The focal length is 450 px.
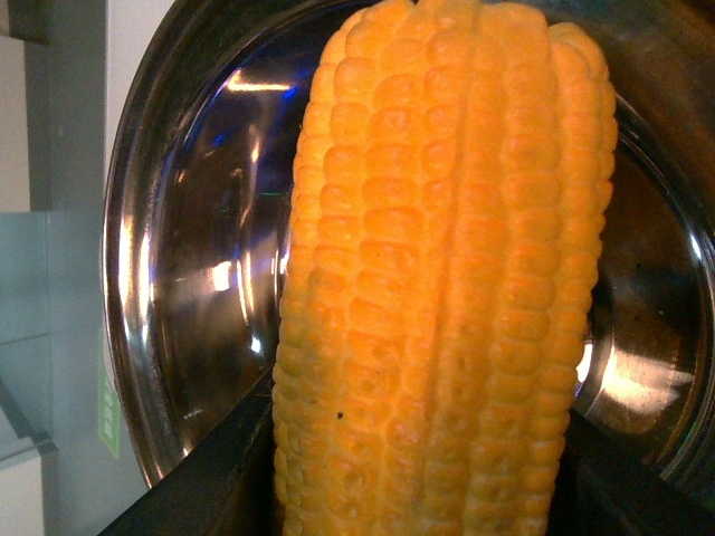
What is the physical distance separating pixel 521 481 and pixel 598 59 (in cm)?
6.2

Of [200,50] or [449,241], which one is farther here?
[200,50]

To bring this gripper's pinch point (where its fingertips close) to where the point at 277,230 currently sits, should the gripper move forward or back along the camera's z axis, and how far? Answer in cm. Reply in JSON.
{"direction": "forward", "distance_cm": 9.6}

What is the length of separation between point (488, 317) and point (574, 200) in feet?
0.07

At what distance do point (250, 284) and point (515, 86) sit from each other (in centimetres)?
16.0

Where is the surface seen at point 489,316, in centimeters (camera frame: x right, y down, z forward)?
(1.8, 0.6, 6.1)

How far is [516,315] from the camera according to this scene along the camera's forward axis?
0.200 feet

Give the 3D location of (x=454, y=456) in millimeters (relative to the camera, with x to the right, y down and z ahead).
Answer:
(13, 25, 61)

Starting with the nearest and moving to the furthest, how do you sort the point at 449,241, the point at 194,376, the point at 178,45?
the point at 449,241 → the point at 178,45 → the point at 194,376

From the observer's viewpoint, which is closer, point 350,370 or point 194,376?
point 350,370

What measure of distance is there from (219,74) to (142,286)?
95mm

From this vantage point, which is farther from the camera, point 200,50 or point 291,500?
point 200,50

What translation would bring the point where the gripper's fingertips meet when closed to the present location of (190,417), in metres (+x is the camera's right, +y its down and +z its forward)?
(-0.079, 0.038, 0.087)

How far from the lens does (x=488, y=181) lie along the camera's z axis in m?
0.06

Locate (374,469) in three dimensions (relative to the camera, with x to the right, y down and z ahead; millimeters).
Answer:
(2, 27, 61)

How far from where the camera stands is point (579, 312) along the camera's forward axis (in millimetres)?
64

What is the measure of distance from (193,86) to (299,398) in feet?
0.41

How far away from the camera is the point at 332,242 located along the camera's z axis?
0.06 m

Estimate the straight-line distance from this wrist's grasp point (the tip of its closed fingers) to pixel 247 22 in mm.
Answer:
107

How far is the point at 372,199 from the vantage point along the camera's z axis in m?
0.06

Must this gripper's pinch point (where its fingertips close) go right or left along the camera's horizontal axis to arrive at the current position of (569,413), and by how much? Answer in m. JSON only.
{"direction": "right", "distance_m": 0.024}

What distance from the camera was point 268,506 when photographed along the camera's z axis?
7.3cm

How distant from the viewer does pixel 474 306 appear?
2.38 inches

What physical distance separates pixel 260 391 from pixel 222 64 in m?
0.11

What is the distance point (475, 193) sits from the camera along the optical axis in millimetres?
60

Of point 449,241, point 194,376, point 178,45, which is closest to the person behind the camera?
point 449,241

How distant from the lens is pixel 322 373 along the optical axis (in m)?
0.06
